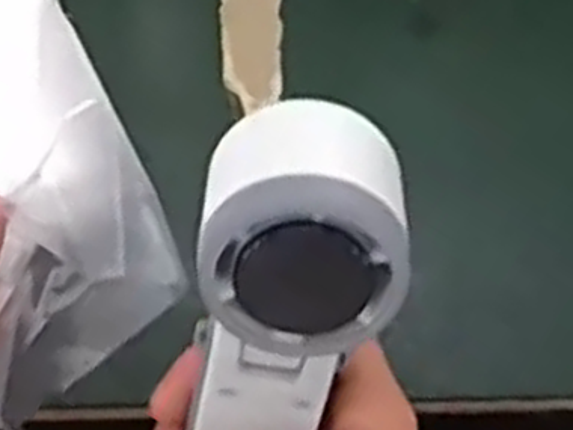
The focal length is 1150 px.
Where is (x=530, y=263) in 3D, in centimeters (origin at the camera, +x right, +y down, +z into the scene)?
(10.4, 2.0, 50.0)

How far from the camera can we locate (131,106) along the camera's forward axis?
552mm

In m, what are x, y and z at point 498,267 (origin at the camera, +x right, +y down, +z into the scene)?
(0.090, 0.022, 0.498)

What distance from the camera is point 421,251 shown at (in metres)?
0.502

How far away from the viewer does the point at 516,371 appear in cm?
49.2

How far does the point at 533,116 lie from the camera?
1.714 ft

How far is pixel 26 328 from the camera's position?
0.420m

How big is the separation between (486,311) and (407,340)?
0.116 ft

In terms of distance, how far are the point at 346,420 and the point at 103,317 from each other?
0.098 meters

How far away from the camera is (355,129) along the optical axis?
1.124 ft

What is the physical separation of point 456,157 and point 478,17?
73mm

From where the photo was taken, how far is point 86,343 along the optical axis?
411 millimetres

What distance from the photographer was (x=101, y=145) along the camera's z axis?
1.352ft

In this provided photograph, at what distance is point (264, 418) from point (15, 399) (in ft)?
0.323

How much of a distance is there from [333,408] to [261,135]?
0.095m

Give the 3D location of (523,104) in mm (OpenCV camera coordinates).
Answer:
(107, -50, 523)

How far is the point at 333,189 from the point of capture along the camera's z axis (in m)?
0.305
